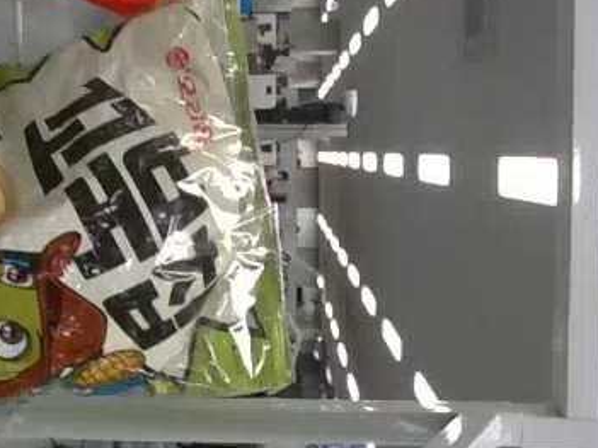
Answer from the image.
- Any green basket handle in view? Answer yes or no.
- no
- Taking depth into account, what's the distance between pixel [230, 360] and pixel [217, 114], in cm? Roughly is fine.
- 10 centimetres
- What's the as-the-crow-flies distance from pixel [155, 426] to the Gkobukchip bag @ [57, 213], in cm? Roughly is fine.
- 12 centimetres
